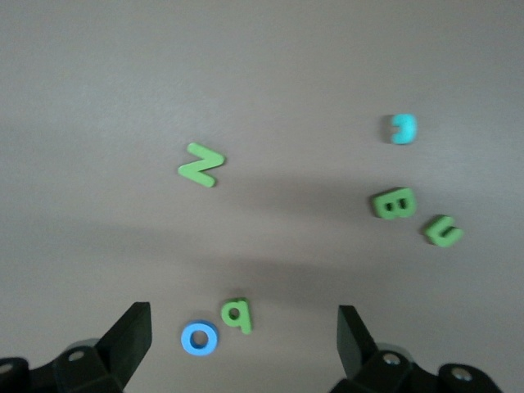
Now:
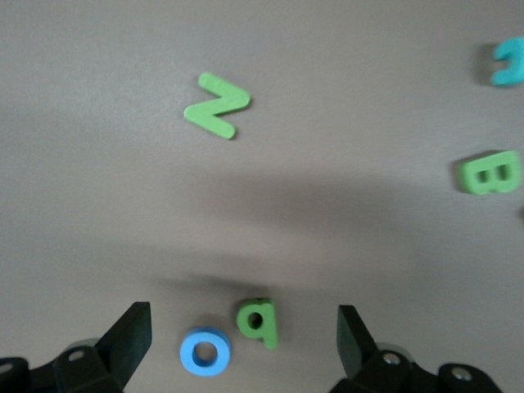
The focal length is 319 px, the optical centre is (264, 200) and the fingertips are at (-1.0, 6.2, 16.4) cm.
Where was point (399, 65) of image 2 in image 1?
[326, 130]
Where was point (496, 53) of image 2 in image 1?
[393, 122]
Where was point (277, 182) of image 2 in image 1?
[246, 215]
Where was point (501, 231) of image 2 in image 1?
[406, 243]
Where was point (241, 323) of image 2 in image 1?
[224, 316]
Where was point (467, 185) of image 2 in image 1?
[379, 212]
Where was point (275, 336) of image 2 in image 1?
[249, 325]
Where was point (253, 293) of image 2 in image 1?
[232, 294]
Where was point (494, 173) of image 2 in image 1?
[397, 204]
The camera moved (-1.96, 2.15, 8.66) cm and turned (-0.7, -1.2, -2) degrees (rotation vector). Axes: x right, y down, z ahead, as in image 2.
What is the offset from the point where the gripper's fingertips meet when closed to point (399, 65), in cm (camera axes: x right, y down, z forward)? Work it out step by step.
Match in image 1: (326, 130)
Lens distortion: small
With the camera's turn undone = (326, 130) rotated by (0.7, 1.2, 2) degrees = (336, 128)
Parallax in x = 336 − 399 = -63 px
Pixels from centre = 336 − 264 = 72 px
Depth = (focal length × move right − pixels from centre × move ahead) / parallax = (319 × (-1.96) − 72 × 8.66) / (-63) = (-625.24 − 623.52) / (-63) = -1248.76 / (-63) = 19.8 cm
Right of the camera ≈ 8.5 cm
Down from the camera ≈ -8.5 cm
From the fingertips = (right, down, depth) − fingertips = (8.5, -8.5, 19.8) − (-1.0, 6.2, 16.4) = (9.5, -14.7, 3.4) cm
Would closing now pinch that exact spot? no
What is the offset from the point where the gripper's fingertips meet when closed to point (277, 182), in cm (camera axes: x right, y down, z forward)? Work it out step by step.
Match in image 1: (246, 215)
Lens distortion: small
With the camera's turn undone = (246, 215) rotated by (0.7, 1.2, 2) degrees = (252, 211)
Parallax in y = 211 − 182 = 29 px
Pixels from centre = 211 − 200 = 11 px
Depth = (focal length × move down − pixels from centre × move ahead) / parallax = (319 × 2.15 − 11 × 8.66) / 29 = (685.85 − 95.26) / 29 = 590.59 / 29 = 20.4 cm
Right of the camera = (x − centre x) × depth / focal length = (277 − 264) × 20.4 / 319 = 0.8 cm
Down from the camera = (y − centre y) × depth / focal length = (182 − 200) × 20.4 / 319 = -1.2 cm
From the fingertips = (right, down, depth) − fingertips = (0.8, -1.2, 20.4) − (-1.0, 6.2, 16.4) = (1.8, -7.4, 4.0) cm
Would closing now pinch that exact spot? no
